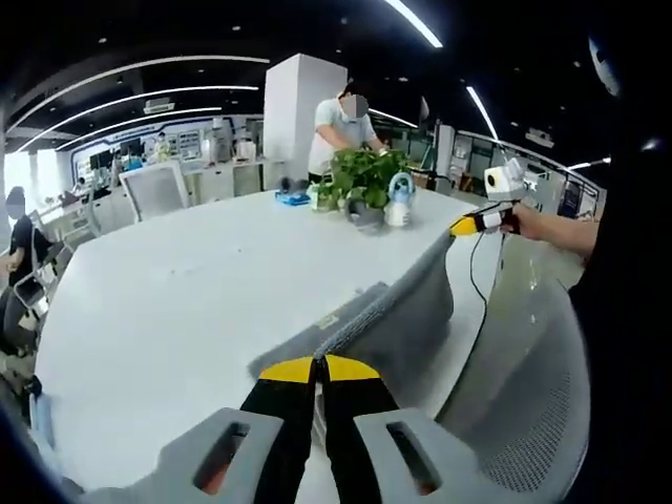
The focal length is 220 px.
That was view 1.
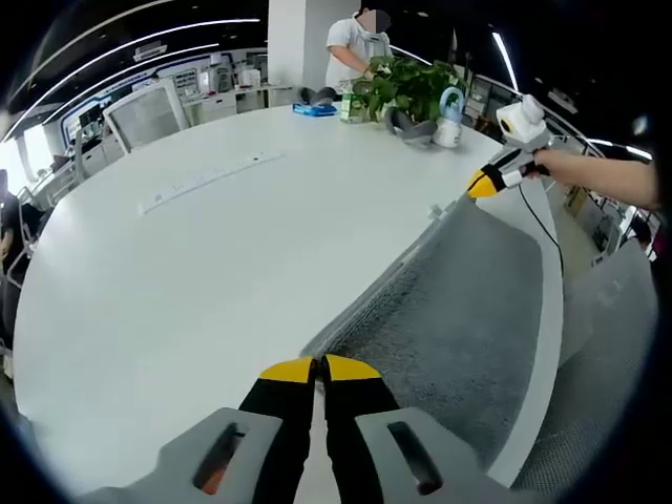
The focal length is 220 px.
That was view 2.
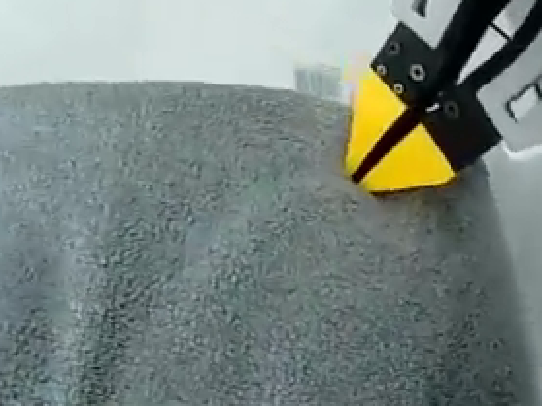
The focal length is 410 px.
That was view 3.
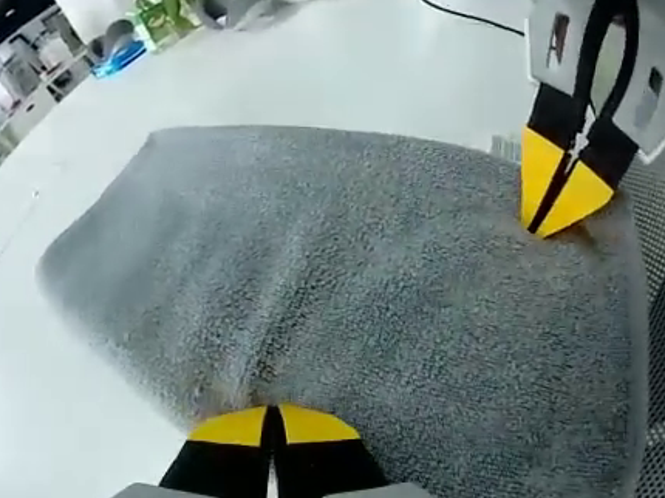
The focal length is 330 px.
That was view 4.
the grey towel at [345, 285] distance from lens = 0.133 metres
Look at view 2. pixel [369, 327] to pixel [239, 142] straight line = 0.527 metres
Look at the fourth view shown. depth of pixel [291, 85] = 0.274 metres
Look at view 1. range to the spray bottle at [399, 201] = 0.781 metres
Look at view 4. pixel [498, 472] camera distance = 0.083 metres
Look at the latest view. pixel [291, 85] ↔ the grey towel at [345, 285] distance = 0.221 metres
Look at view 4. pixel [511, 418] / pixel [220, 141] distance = 0.228 metres
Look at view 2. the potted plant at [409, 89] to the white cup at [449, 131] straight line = 0.176 metres
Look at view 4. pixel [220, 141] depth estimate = 0.210 metres
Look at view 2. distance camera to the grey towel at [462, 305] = 0.182 metres
